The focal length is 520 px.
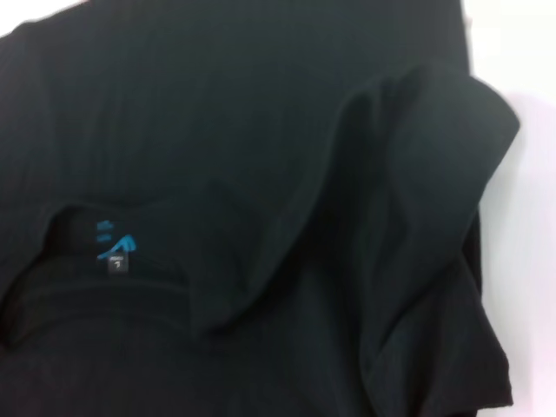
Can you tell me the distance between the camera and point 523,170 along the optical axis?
0.916ft

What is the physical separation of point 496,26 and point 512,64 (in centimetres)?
3.0

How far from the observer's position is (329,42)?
35.8 centimetres

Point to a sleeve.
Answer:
[418,175]

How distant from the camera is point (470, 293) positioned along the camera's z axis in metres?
0.256

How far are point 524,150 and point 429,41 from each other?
0.319 ft

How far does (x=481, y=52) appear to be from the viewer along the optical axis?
12.40 inches

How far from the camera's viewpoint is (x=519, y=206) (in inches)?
10.76

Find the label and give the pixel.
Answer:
(115, 248)

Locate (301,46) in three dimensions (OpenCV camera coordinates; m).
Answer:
(0.013, -0.113, 0.364)

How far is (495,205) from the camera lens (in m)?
0.279

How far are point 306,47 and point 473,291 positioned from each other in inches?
7.88

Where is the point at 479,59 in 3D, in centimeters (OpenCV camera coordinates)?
(11.6, -8.9, 31.4)

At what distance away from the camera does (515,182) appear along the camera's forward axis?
27.9 centimetres

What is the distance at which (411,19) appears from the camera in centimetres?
34.4
